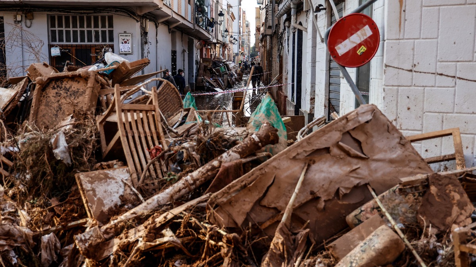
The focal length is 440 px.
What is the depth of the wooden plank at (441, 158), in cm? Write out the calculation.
Edge pixels: (425, 161), (455, 156)
Physical size ≈ 30.4 cm
Apparent size = sqrt((455 - 425)^2 + (161 - 156)^2) = 30 px
Distance from the camera = focal length * physical size / apparent size = 440 * 30.4 / 30 = 445.9 cm
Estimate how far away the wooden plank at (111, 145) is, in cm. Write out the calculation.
Edge pixels: (119, 133), (102, 157)
Physical size ≈ 37.6 cm
Apparent size = sqrt((119 - 102)^2 + (157 - 133)^2) = 29 px
Distance from the camera = focal length * physical size / apparent size = 440 * 37.6 / 29 = 570.5 cm
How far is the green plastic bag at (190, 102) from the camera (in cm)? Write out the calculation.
Edge pixels: (188, 91), (196, 110)
Physical size ≈ 41.1 cm
Apparent size = sqrt((196 - 188)^2 + (110 - 91)^2) = 21 px
Distance from the camera = focal length * physical size / apparent size = 440 * 41.1 / 21 = 861.1 cm
